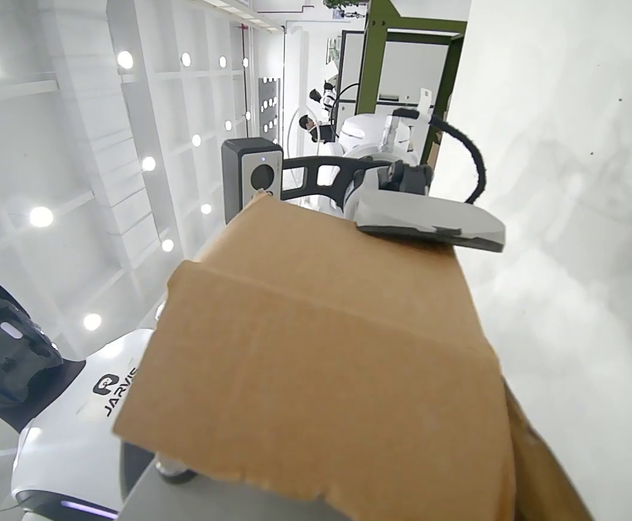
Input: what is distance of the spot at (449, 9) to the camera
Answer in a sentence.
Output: The photo places the spot at (449, 9) at a depth of 162 cm.
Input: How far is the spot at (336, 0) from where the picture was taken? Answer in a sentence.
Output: In this image, the depth of the spot at (336, 0) is roughly 326 cm.
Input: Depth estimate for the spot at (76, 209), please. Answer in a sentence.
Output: In this image, the depth of the spot at (76, 209) is roughly 319 cm.
